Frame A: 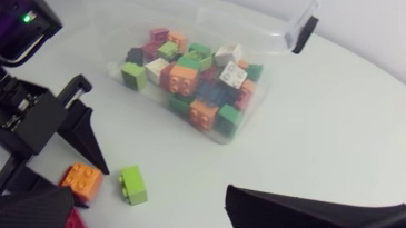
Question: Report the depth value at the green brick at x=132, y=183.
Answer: 0.242m

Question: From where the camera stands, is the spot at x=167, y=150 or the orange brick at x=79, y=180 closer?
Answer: the orange brick at x=79, y=180

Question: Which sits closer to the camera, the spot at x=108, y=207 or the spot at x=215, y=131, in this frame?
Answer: the spot at x=108, y=207

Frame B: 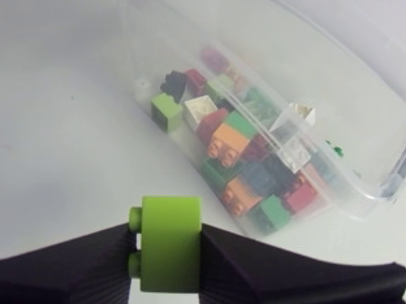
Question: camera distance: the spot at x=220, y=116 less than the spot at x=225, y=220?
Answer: yes

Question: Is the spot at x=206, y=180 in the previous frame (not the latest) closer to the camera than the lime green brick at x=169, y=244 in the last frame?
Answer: no

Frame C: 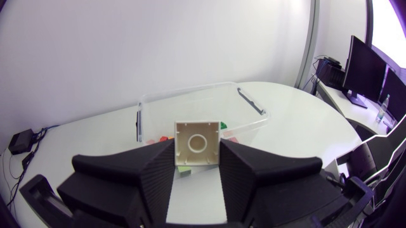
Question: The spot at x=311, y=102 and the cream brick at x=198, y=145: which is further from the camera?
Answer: the spot at x=311, y=102

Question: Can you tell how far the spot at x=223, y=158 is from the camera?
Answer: 0.084m

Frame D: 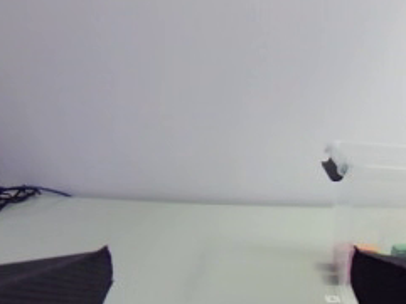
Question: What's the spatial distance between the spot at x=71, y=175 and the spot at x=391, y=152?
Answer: 0.654m

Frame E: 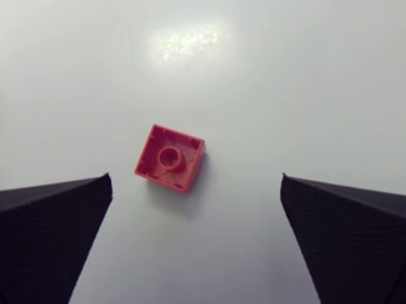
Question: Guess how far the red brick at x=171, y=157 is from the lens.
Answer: 0.161m

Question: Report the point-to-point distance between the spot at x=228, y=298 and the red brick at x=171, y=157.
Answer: 0.098m

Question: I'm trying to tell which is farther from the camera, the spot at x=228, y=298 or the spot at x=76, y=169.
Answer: the spot at x=76, y=169

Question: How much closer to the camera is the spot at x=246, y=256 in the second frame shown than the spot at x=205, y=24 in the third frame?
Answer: 0.512m

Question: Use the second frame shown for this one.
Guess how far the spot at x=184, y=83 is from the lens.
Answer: 0.228m

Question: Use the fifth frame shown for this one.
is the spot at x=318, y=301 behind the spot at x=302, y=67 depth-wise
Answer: no

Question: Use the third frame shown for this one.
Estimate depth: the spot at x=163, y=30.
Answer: 0.520m

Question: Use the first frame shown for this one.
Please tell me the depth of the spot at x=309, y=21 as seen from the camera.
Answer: 0.239m

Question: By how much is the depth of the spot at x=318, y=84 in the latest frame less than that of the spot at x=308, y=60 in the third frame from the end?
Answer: 0.526m

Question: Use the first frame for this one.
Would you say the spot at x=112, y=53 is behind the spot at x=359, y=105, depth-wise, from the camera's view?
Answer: no

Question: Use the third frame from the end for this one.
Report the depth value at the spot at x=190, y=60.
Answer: 0.647m

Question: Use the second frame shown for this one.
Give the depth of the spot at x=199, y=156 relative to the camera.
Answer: 0.286m

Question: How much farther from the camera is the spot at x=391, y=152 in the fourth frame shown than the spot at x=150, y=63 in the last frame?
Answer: 0.316m

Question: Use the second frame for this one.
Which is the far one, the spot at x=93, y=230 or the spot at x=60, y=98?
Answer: the spot at x=60, y=98

